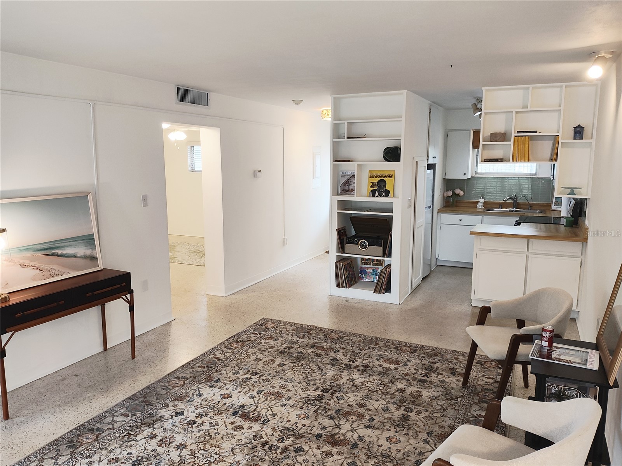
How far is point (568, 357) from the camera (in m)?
2.335
